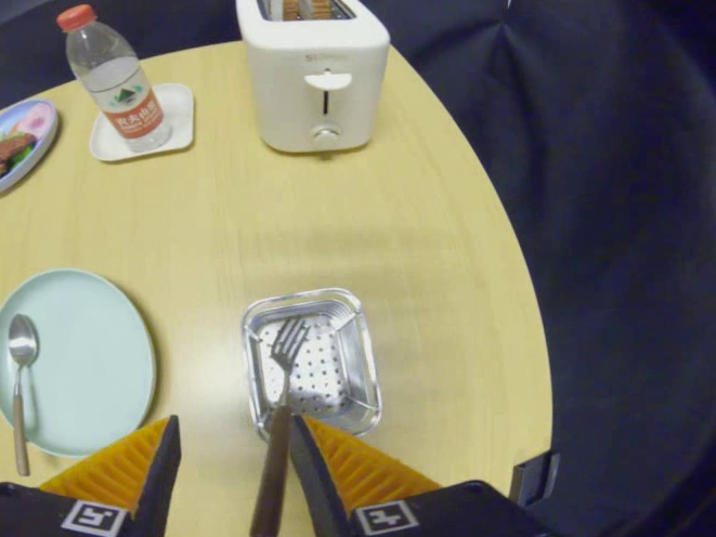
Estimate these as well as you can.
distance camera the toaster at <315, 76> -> Around 0.246 m.
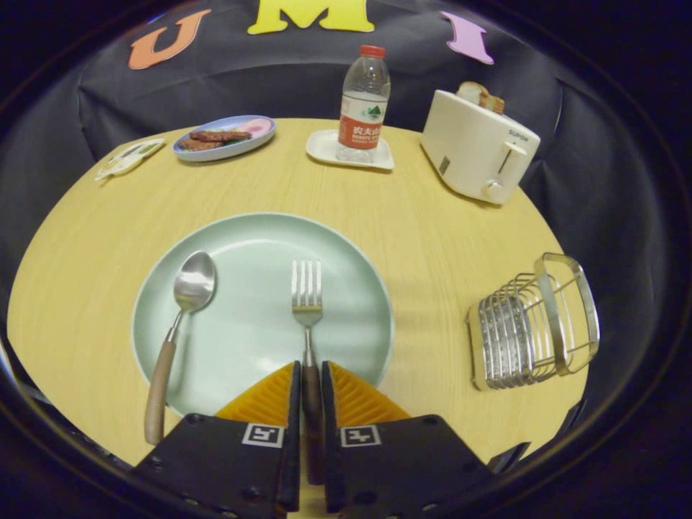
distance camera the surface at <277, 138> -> Around 0.377 m.
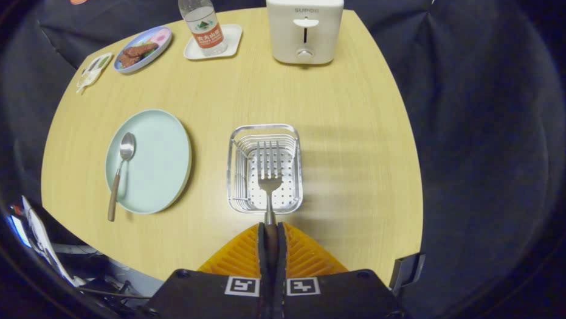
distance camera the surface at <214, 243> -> Around 0.263 m.
